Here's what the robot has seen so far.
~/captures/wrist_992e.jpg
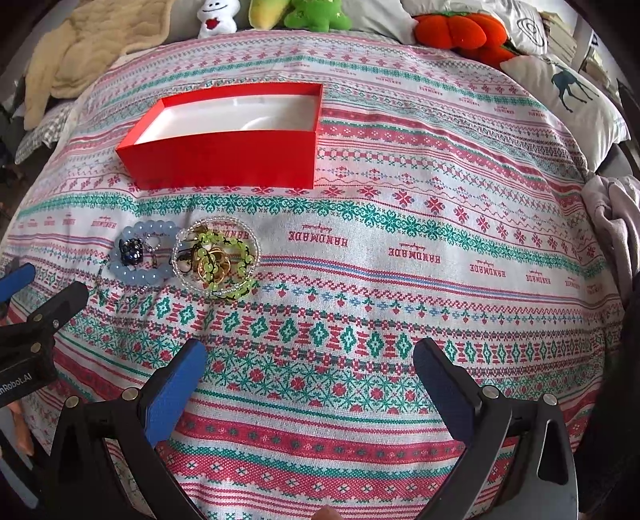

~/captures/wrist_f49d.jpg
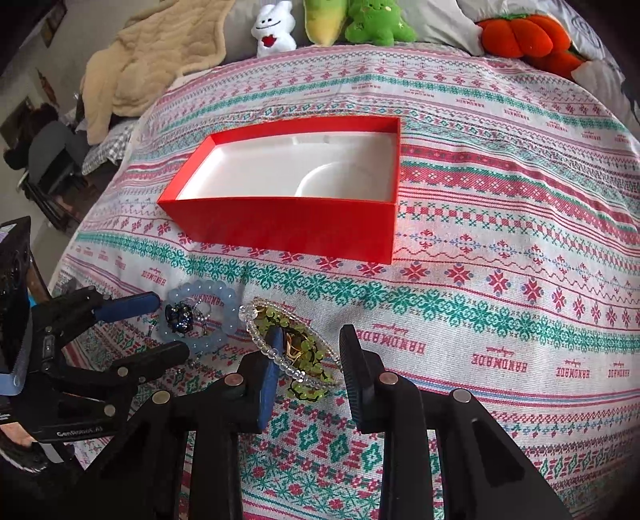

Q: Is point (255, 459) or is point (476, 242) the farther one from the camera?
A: point (476, 242)
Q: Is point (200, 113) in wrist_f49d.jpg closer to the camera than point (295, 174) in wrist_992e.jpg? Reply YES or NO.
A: NO
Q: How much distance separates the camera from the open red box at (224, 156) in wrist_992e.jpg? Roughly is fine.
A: 17 cm
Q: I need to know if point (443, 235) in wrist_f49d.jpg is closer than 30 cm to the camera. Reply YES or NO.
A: YES
